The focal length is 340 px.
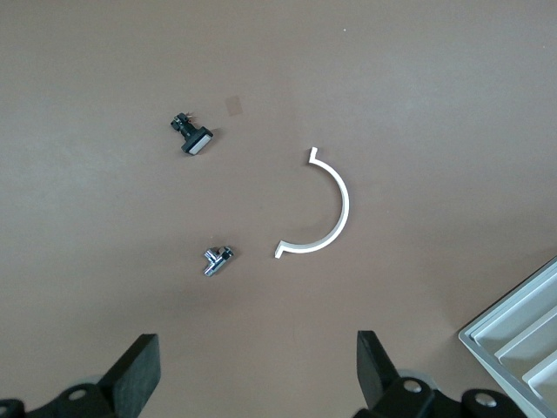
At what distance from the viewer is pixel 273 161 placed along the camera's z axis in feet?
1.858

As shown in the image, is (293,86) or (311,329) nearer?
(293,86)

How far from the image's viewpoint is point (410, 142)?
561 millimetres

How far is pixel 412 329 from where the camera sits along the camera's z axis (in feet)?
1.993

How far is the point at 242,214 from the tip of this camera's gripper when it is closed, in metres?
0.423

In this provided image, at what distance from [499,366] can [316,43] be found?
0.573 meters

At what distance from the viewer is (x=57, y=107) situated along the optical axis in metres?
0.555

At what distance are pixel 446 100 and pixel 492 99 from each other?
7.6cm

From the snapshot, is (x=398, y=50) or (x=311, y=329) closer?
(x=398, y=50)

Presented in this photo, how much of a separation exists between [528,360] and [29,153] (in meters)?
0.859

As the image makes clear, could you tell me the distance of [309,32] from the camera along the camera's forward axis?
537mm

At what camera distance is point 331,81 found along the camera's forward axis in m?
0.548

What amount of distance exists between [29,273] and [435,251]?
0.719 m

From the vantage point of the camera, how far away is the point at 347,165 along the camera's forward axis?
56.7 cm

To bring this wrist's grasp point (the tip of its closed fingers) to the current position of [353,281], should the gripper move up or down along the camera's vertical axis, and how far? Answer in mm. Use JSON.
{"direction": "down", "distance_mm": 59}

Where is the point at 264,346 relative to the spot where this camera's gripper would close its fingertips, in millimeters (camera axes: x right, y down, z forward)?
(-21, 180, 448)

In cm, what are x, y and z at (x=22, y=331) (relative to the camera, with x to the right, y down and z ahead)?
(-47.0, 21.5, 60.8)

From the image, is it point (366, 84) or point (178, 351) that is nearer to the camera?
point (366, 84)

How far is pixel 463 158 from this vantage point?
564mm

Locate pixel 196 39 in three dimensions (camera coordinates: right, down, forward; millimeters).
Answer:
(-137, -279, 539)

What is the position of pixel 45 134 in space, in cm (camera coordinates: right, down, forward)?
(-39.5, -13.1, 56.1)

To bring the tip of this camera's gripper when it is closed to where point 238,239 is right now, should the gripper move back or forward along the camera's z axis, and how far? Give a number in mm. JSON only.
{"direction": "forward", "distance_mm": 421}

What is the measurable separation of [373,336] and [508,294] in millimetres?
591

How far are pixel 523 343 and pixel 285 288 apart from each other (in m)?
0.378

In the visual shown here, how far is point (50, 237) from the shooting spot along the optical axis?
58.5 cm
